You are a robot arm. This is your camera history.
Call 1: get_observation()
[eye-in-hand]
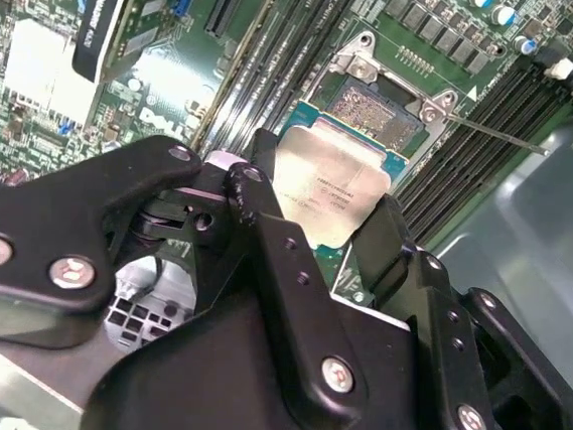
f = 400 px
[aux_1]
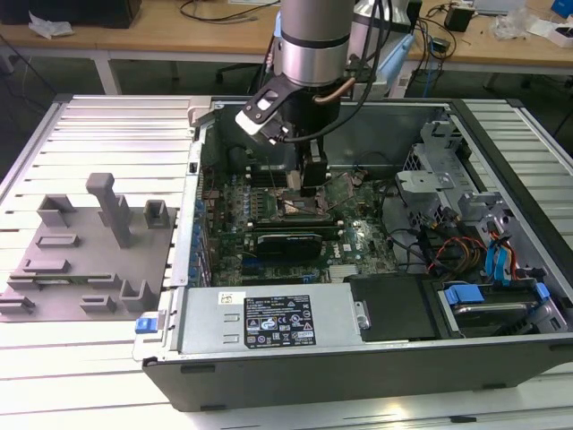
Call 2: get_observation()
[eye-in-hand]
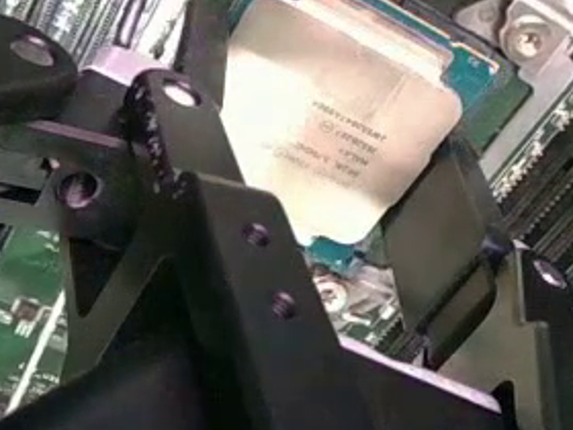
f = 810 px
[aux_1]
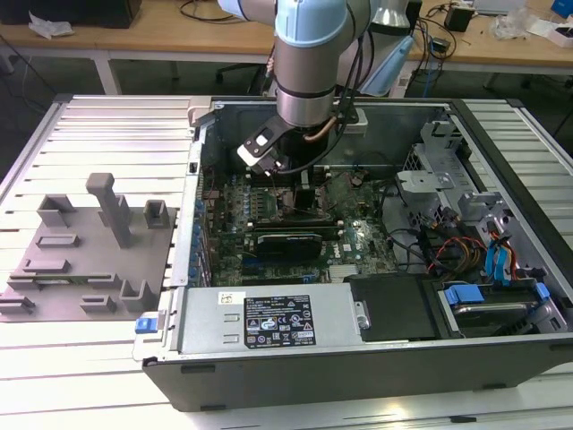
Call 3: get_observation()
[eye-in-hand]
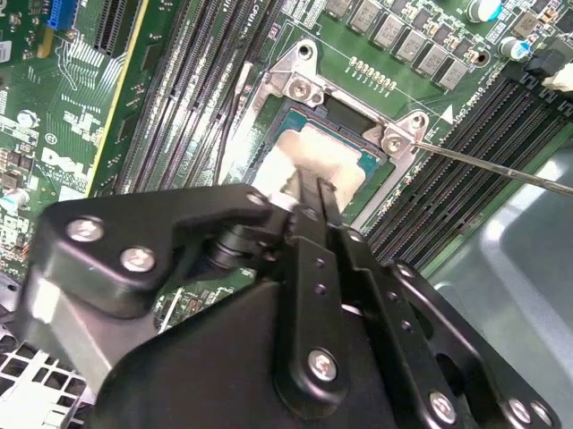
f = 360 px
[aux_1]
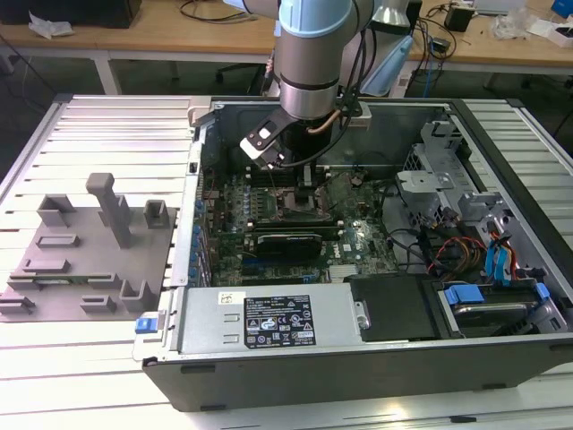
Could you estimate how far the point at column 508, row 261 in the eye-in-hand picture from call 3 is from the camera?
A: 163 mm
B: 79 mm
A: 163 mm
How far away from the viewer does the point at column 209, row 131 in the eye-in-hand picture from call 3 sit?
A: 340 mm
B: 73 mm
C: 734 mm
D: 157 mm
D: 157 mm
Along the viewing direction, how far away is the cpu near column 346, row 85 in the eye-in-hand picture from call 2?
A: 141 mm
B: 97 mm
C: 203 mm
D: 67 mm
A: 141 mm
